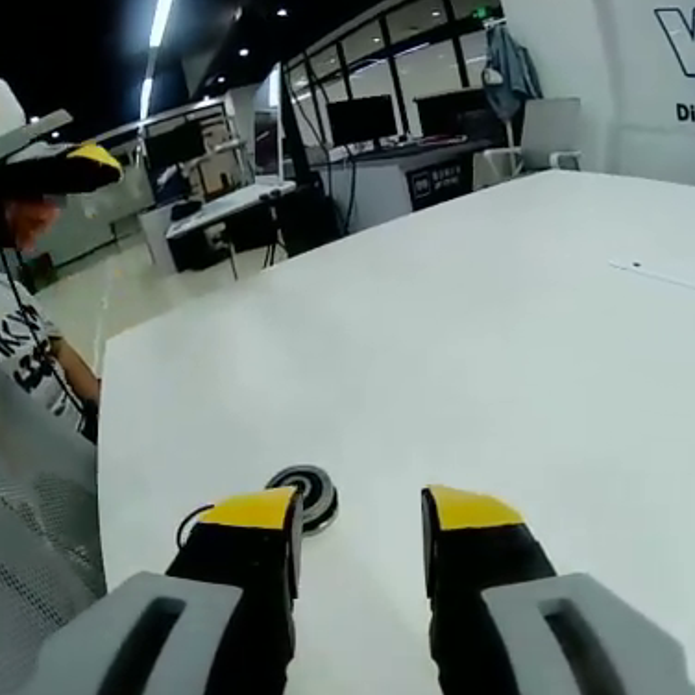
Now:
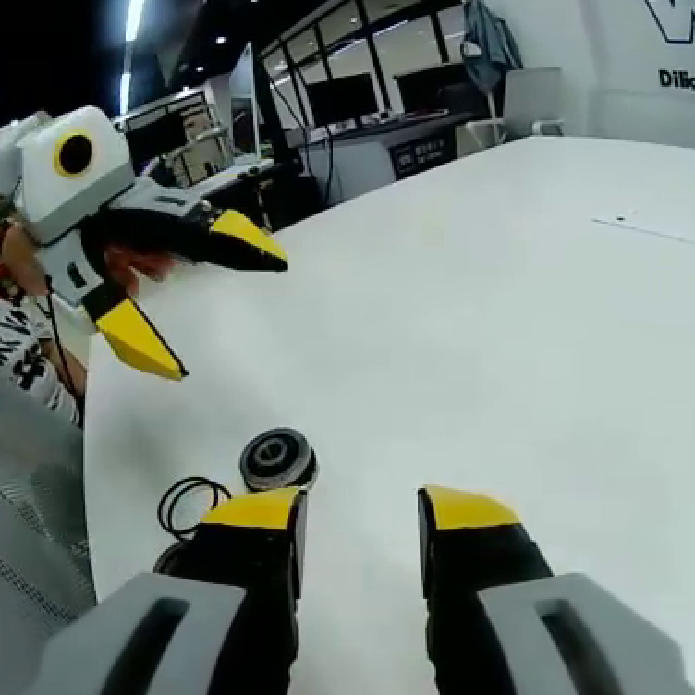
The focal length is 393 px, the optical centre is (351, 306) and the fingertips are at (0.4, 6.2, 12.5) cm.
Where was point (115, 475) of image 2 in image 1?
[133, 496]
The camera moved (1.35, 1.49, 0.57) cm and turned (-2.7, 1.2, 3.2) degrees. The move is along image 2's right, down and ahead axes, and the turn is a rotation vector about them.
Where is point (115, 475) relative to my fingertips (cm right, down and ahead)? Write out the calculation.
Same point in image 1: (133, 496)
Lens distortion: too large to triangulate
Estimated depth ~ 23.1 cm
Right of the camera ~ -17.3 cm
Down from the camera ~ 12.4 cm
Offset = (right, down, depth) - fingertips = (-17.3, 12.4, 23.1) - (0.4, 6.2, 12.5) = (-17.7, 6.2, 10.6) cm
If I closed now, would that point be between the fingertips? no
